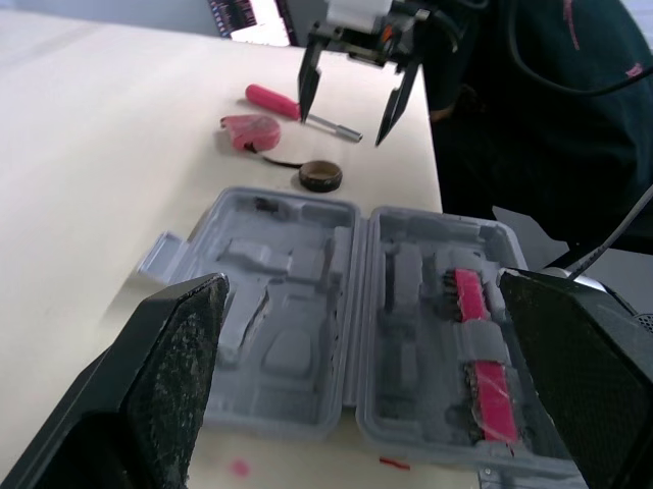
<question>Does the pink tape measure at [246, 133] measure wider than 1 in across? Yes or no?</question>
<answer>Yes</answer>
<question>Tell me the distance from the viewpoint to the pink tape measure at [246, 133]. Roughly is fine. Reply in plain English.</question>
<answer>The pink tape measure at [246, 133] sits 42 cm from the camera.</answer>
